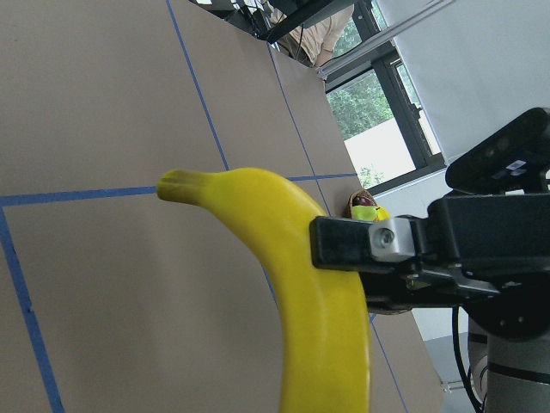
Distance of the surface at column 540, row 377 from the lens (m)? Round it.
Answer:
0.26 meters
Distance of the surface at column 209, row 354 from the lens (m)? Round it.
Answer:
0.52 meters
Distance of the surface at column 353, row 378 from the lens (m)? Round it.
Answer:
0.16 meters
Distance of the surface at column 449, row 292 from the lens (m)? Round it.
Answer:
0.20 meters
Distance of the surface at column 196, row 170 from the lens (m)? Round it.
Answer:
0.64 meters
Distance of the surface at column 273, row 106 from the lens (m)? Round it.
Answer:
0.99 meters
